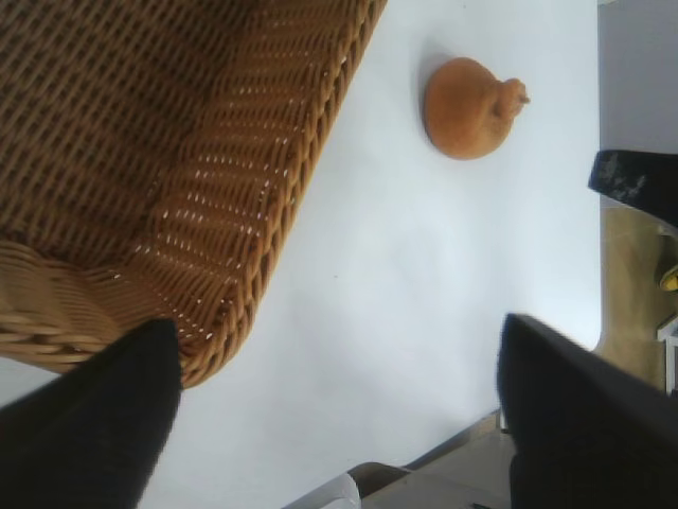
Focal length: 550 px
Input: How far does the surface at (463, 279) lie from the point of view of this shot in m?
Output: 0.518 meters.
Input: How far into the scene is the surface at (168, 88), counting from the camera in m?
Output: 0.291 meters.
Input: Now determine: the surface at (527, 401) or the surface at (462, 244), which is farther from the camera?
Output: The surface at (462, 244).
